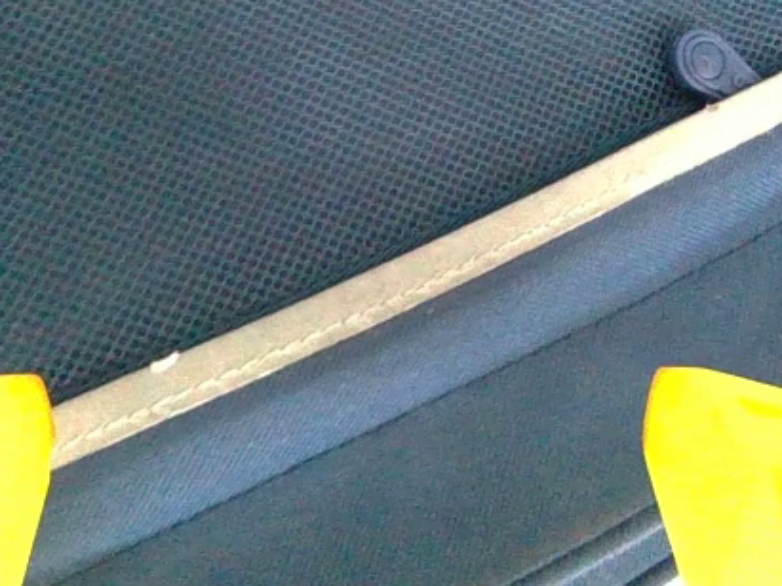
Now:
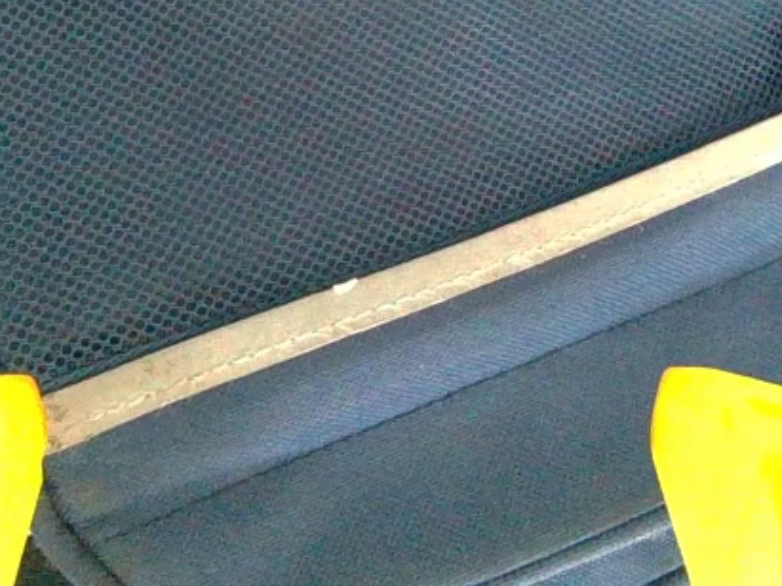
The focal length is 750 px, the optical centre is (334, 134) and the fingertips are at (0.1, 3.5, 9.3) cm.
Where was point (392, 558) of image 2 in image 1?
out of view
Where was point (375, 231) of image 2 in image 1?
[201, 297]
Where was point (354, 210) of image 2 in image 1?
[177, 276]
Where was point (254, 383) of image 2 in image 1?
[64, 478]
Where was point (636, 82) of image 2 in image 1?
[496, 108]
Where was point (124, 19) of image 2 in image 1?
out of view
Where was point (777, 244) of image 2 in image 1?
[654, 276]
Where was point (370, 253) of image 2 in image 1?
[196, 323]
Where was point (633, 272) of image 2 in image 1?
[489, 323]
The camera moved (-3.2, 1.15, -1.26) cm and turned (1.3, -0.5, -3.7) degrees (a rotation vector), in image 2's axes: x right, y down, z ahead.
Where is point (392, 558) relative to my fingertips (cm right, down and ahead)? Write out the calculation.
Same point in image 1: out of view, so can't triangulate
Depth ≈ 13.0 cm
Right of the camera = (x - centre x) * depth / focal length = (392 - 334) * 13.0 / 750 = 1.0 cm
Down from the camera = (y - centre y) * depth / focal length = (558 - 134) * 13.0 / 750 = 7.3 cm
From the fingertips = (right, down, depth) - fingertips = (1.0, 7.3, 13.0) - (0.1, 3.5, 9.3) = (0.9, 3.8, 3.7) cm
Would closing now pinch that exact spot? no
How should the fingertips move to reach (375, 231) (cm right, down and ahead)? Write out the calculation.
Same point in image 1: (201, 297)
Lens distortion: small
Without the rotation = (201, 297) rotated by (-1.3, 0.5, 3.7) degrees = (196, 306)
Parallax in x = 196 - 375 = -179 px
Pixels from centre = 196 - 334 = -138 px
Depth = (focal length * move right - pixels from centre * move ahead) / parallax = (750 * (-3.2) - (-138) * (-1.26)) / (-179) = (-2400 - 173.88) / (-179) = -2573.88 / (-179) = 14.4 cm
Right of the camera = (x - centre x) * depth / focal length = (375 - 334) * 14.4 / 750 = 0.8 cm
Down from the camera = (y - centre y) * depth / focal length = (231 - 134) * 14.4 / 750 = 1.9 cm
From the fingertips = (right, down, depth) - fingertips = (0.8, 1.9, 14.4) - (0.1, 3.5, 9.3) = (0.7, -1.6, 5.1) cm
Would closing now pinch that exact spot? no
